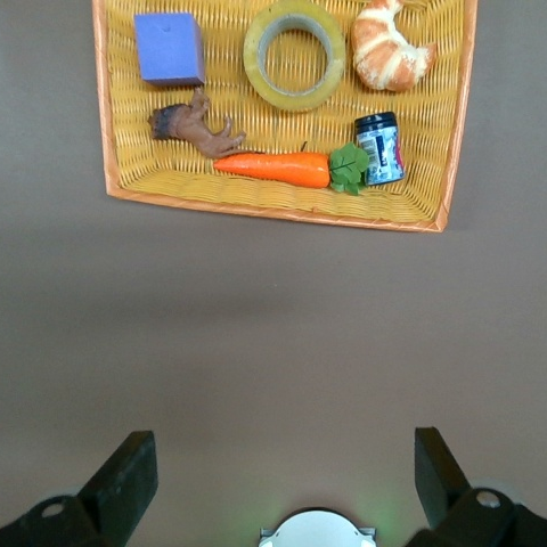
What offset, measured in the gripper's frame, separates the fingertips from the croissant? Answer in a sentence.
The TCP reaches the croissant after a tool-frame translation of 3.7 inches right, 10.0 inches up and 13.7 inches forward.
